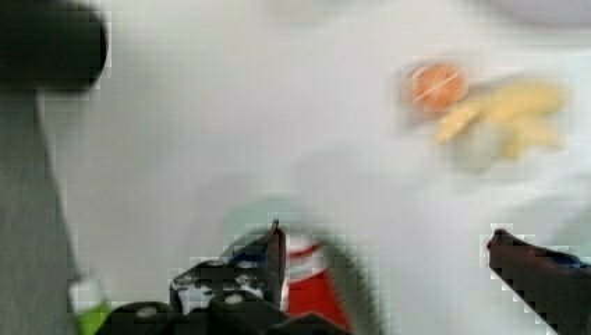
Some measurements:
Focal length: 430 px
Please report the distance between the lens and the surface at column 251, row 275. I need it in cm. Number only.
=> 12
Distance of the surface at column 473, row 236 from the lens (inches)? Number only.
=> 18
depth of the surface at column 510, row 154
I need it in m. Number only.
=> 0.45
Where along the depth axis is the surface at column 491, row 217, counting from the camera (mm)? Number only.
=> 446
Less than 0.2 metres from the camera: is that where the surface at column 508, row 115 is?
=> no
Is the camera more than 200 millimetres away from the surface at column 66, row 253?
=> yes
